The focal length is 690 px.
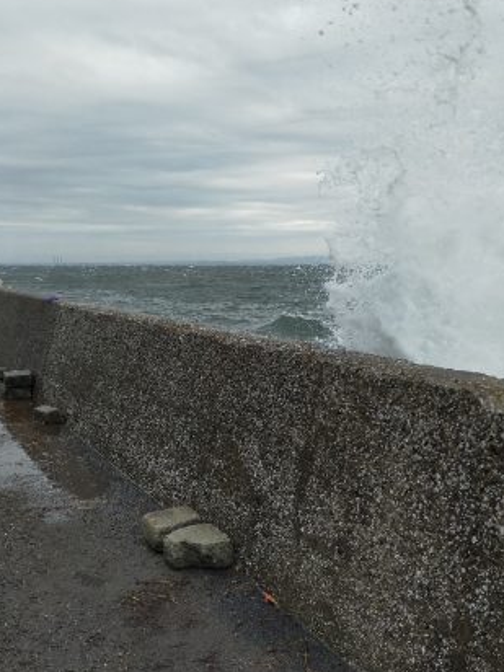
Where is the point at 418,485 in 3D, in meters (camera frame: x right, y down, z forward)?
(0.56, 0.50, 2.34)

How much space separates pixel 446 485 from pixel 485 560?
0.85 feet

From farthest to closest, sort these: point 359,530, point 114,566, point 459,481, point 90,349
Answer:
point 90,349
point 114,566
point 359,530
point 459,481

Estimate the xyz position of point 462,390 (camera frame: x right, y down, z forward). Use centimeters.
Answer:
(69, 18, 224)

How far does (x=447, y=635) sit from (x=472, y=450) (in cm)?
58

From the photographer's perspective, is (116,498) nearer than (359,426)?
No

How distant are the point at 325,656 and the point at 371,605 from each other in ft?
1.03

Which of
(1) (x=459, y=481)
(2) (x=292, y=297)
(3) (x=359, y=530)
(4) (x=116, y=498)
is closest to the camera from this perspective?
(1) (x=459, y=481)

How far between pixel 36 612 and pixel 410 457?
5.54ft

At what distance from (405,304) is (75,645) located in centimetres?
1093

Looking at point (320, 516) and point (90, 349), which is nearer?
point (320, 516)

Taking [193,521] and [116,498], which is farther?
[116,498]

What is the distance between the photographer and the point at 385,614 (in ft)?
7.93

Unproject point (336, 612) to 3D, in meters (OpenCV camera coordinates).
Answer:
(0.32, 1.04, 2.65)

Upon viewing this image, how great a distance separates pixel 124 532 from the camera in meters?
3.79

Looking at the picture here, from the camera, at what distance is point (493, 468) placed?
2.07 metres

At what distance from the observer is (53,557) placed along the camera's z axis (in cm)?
350

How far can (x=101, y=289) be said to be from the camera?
55.0 meters

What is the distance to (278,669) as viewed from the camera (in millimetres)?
2546

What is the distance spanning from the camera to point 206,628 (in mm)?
2810

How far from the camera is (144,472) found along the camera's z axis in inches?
172

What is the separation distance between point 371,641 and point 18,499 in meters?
2.60

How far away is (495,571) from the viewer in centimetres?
203
